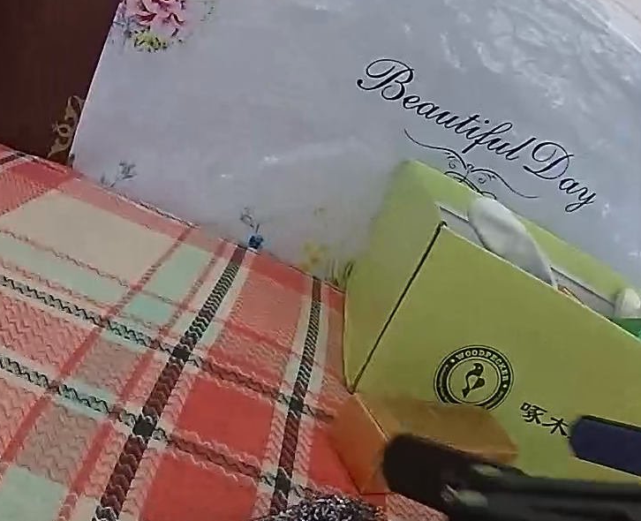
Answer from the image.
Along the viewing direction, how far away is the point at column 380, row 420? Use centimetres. I'd estimate 23.6 centimetres.
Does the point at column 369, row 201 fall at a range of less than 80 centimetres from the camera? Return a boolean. true
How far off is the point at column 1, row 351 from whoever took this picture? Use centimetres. I'd say 20.7 centimetres.
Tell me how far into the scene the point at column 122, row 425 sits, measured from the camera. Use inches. 8.1 inches.
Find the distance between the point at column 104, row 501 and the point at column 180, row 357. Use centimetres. It comes to 9.0 centimetres.
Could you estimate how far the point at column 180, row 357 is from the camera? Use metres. About 0.257 metres from the camera.
